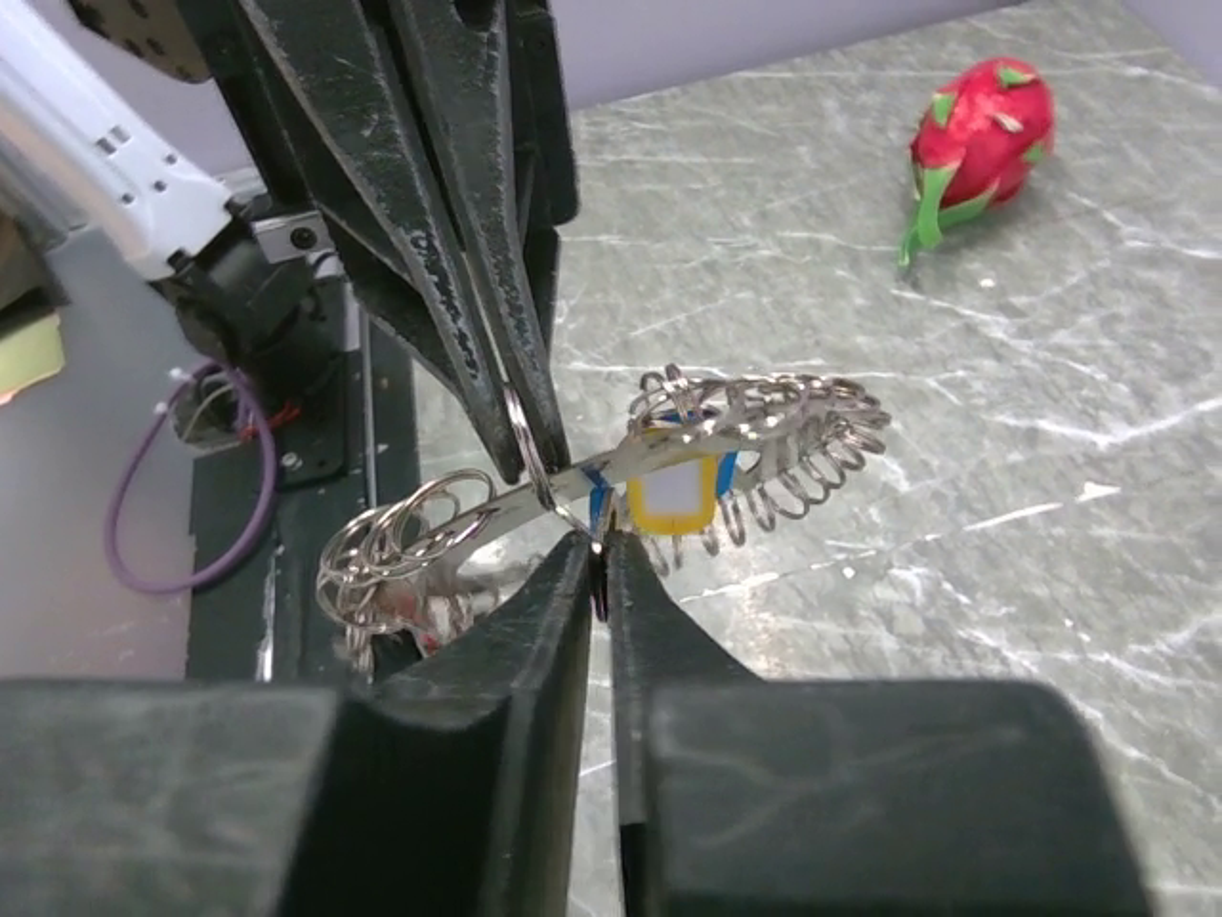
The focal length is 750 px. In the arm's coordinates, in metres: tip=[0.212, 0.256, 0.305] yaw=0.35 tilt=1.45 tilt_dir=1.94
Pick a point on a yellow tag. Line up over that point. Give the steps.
Yellow tag: pixel (673, 501)
Going straight down, the gripper lands at: (681, 790)
Error right in the picture ~ 0.015 m
Error up in the picture ~ 0.008 m
Picture right, in the arm's axes = (cos(yaw), sin(yaw)) = (cos(0.35), sin(0.35)) = (0.939, 0.343)
Picture up, in the arm's axes = (-sin(yaw), cos(yaw)) = (-0.343, 0.939)
Move = error right * picture right + error up * picture up = 0.015 * (0.939, 0.343) + 0.008 * (-0.343, 0.939) = (0.011, 0.013) m
Goal = tip + move = (0.212, 0.256) + (0.011, 0.013) = (0.223, 0.269) m
Distance to move = sqrt(0.011**2 + 0.013**2) = 0.017 m
Lined up before the move (within 0.02 m)? 0.017 < 0.02, so yes
